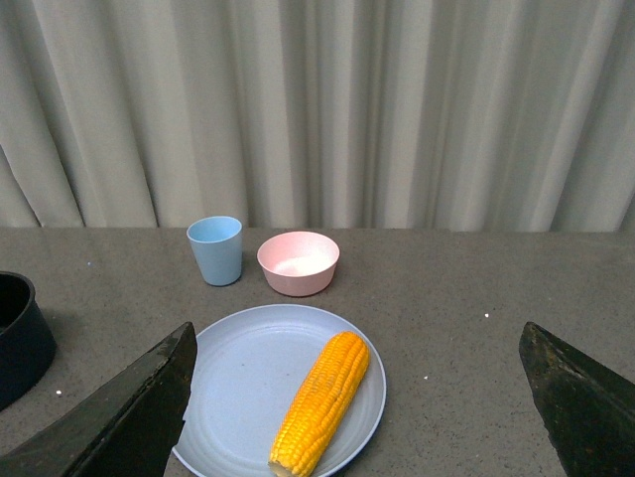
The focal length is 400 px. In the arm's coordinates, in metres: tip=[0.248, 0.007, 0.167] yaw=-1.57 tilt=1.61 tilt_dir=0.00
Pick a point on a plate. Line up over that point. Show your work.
Plate: at (256, 355)
Going straight down, the gripper lands: below the picture
Gap right in the picture: about -0.088 m
Gap up in the picture: about 0.269 m
Picture right, in the arm's axes = (cos(yaw), sin(yaw)) = (cos(-1.57), sin(-1.57)) = (0.001, -1.000)
Picture up, in the arm's axes = (-sin(yaw), cos(yaw)) = (1.000, 0.001)
Move = gap right * picture right + gap up * picture up = -0.088 * (0.001, -1.000) + 0.269 * (1.000, 0.001) = (0.269, 0.088) m
Target = tip + move = (0.248, 0.007) + (0.269, 0.088) = (0.517, 0.095) m
Length of the move = sqrt(0.269^2 + 0.088^2) = 0.283 m
Lined up before moving (within 0.02 m)? 0.283 >= 0.02, so no
